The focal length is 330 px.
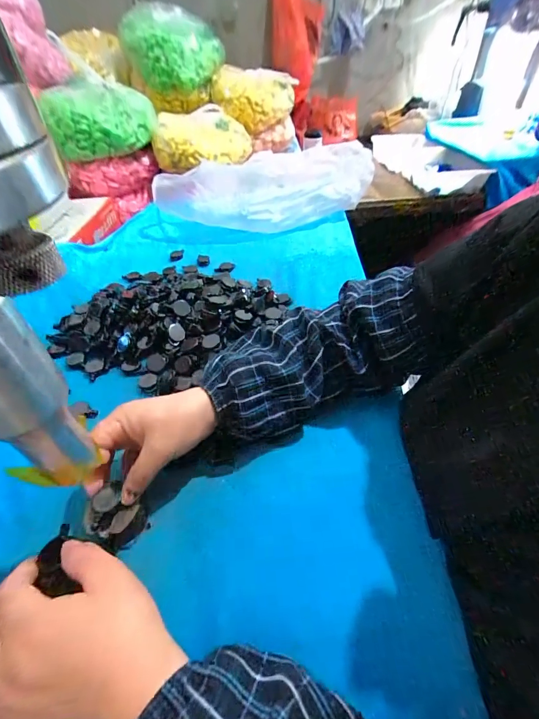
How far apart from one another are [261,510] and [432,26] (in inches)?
82.15

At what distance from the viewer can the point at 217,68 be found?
1.07 m

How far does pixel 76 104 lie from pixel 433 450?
1.11m

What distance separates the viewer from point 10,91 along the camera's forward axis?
4.38 inches

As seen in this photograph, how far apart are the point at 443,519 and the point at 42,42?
137.9 centimetres

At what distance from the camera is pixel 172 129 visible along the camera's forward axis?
90.7 cm

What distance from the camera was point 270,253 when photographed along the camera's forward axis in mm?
632

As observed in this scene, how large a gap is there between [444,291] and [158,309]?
34.6cm

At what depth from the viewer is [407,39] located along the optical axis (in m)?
1.49

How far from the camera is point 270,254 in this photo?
2.053 ft

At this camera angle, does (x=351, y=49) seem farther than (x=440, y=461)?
Yes

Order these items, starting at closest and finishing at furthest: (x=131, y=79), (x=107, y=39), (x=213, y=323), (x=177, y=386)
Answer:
(x=177, y=386)
(x=213, y=323)
(x=107, y=39)
(x=131, y=79)

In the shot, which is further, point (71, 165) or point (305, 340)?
point (71, 165)

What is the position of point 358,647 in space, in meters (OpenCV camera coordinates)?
(0.061, 0.197, 0.225)

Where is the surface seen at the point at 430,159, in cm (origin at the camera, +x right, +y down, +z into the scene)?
(65.5, -81.2, 133.4)

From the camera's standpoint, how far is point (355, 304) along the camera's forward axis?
32.6 cm

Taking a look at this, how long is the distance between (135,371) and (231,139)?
0.83 metres

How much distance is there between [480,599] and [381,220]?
1.20m

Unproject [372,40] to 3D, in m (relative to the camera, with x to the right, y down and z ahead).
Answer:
(0.483, -1.502, 1.545)

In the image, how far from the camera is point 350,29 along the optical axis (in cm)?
150.5

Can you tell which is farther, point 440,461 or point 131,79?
point 131,79

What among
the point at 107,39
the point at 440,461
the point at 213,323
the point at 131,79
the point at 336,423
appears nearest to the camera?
the point at 440,461

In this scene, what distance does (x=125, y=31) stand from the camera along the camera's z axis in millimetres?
971
